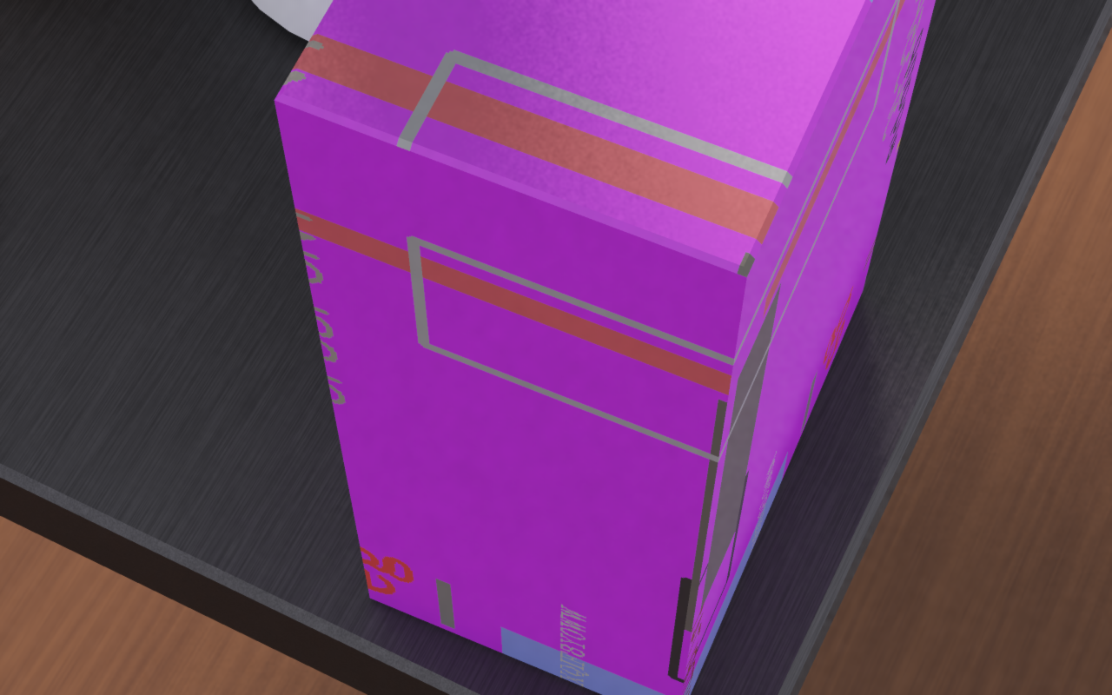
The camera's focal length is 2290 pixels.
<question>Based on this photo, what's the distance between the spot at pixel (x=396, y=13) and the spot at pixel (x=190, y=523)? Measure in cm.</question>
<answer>around 18.0 cm</answer>
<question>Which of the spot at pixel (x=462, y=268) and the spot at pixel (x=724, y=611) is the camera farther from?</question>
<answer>the spot at pixel (x=724, y=611)</answer>
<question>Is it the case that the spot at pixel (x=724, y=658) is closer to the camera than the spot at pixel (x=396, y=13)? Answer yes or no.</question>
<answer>no</answer>
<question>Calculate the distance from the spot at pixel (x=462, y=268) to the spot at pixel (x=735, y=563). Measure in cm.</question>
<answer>around 13.1 cm</answer>
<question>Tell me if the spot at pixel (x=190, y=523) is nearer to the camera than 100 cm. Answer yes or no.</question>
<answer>yes</answer>
